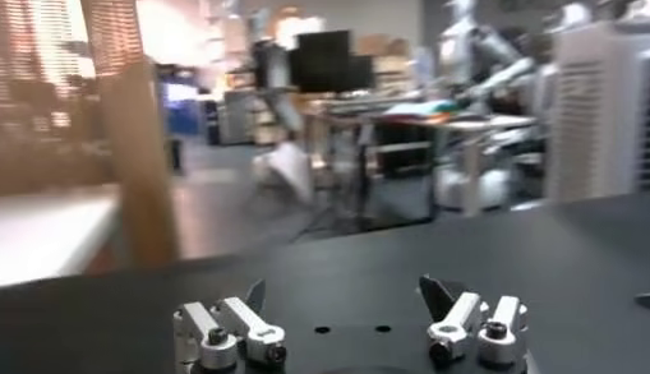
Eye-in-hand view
Operator: is the spot at (558, 304) behind the spot at (497, 124) depth-wise
Options: No | Yes
Robot: No
Operator: Would you say the spot at (224, 250) lies more than 1000 millimetres from where the camera is?
Options: Yes | No
Robot: Yes
Operator: Roughly how far is the spot at (497, 124) from the spot at (224, 250) in the actual scene?
Options: 1146 millimetres | 483 millimetres | 744 millimetres | 1766 millimetres
Robot: 1766 millimetres
Operator: Tell me the distance from the viewpoint to the spot at (130, 289).
Options: 532 millimetres | 294 millimetres
Robot: 532 millimetres
Operator: distance from camera to the spot at (487, 262)?
Options: 548 millimetres | 142 millimetres | 279 millimetres
Robot: 548 millimetres
Operator: I'd like to know which is nearer the camera: the spot at (227, 161) or the spot at (510, 245).
Options: the spot at (227, 161) | the spot at (510, 245)
Robot: the spot at (510, 245)
Operator: Based on this photo, what's the distance between the spot at (510, 245) and the spot at (487, 262)?
Options: 161 millimetres | 104 millimetres | 67 millimetres | 43 millimetres
Robot: 67 millimetres
Operator: Estimate how far the spot at (227, 161) lies from the spot at (558, 304) in the physical scene.
Options: 11049 millimetres | 7408 millimetres | 4967 millimetres
Robot: 4967 millimetres
